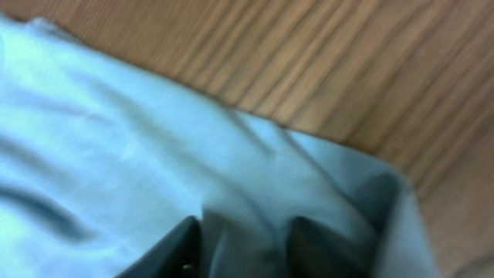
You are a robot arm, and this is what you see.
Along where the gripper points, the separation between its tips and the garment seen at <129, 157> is 2.2 cm.
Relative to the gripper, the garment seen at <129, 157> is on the left.
